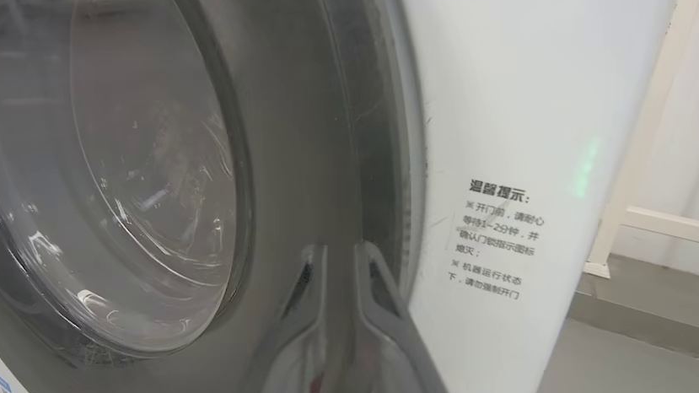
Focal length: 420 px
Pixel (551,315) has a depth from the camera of 6 inches.
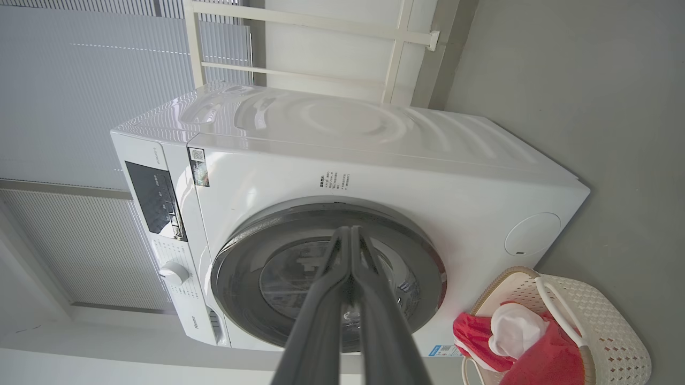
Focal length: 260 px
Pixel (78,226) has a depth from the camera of 63 inches.
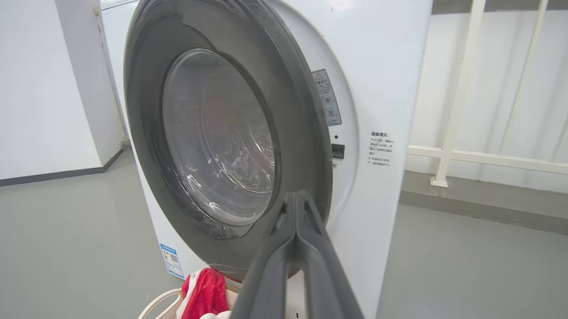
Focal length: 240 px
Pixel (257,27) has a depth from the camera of 11 inches.
